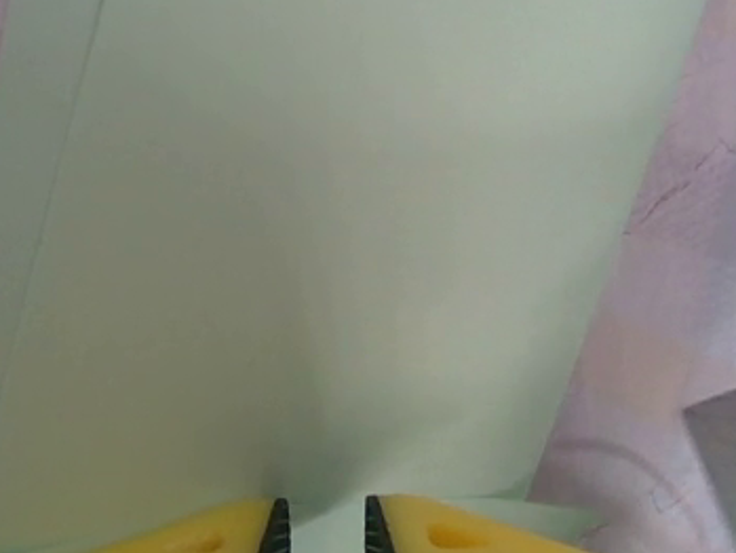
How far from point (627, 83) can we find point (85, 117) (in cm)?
8.6

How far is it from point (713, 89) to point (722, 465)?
69 millimetres

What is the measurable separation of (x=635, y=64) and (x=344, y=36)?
0.060m

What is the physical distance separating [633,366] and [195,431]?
107 millimetres

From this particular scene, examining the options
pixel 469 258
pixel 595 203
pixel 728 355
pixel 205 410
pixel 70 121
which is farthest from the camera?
pixel 728 355

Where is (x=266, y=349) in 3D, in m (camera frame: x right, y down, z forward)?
(-0.010, 0.007, 0.084)

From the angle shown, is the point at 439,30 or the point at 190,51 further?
the point at 439,30

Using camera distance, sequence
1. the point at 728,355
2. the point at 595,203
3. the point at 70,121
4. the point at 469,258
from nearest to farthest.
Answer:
the point at 70,121 → the point at 469,258 → the point at 595,203 → the point at 728,355

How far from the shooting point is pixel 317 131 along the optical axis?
7.8 cm

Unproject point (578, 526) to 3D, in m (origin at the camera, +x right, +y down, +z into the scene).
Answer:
(0.042, 0.049, 0.171)

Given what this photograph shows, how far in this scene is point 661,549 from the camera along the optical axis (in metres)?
0.225

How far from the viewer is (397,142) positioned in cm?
8.7

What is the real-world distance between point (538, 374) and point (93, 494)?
0.078 m

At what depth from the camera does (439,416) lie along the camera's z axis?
0.376ft

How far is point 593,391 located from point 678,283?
0.031 m

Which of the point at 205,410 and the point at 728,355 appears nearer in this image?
the point at 205,410

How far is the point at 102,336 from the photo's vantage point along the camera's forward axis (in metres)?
0.068

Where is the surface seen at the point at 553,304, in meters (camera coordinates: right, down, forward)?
(0.028, 0.004, 0.128)

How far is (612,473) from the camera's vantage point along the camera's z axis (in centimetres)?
17.6

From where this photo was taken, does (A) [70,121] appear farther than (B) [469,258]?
No

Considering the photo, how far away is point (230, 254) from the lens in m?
0.076

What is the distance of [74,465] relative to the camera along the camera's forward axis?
0.071m

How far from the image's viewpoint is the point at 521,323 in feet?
0.401
